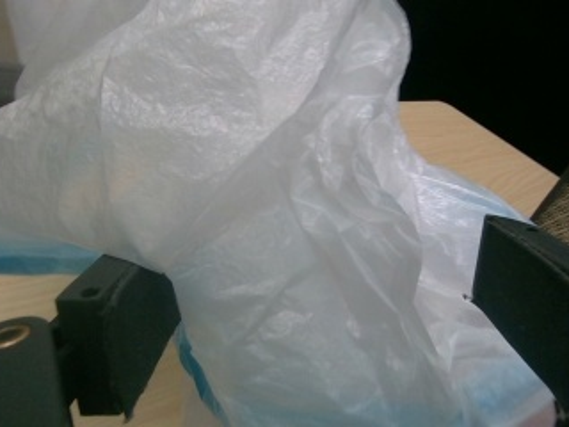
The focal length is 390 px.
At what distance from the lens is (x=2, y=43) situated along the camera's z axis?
1212 millimetres

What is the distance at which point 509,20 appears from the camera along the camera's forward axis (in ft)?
4.04

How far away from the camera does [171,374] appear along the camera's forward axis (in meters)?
0.24

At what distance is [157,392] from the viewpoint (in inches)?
8.93

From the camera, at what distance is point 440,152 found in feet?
1.90

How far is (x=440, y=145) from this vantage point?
0.60 metres

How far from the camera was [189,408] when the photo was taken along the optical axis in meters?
0.22

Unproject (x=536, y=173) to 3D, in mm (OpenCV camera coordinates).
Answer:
(413, -66, 620)

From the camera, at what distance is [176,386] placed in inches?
9.12

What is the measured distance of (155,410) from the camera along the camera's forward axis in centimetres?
22.0
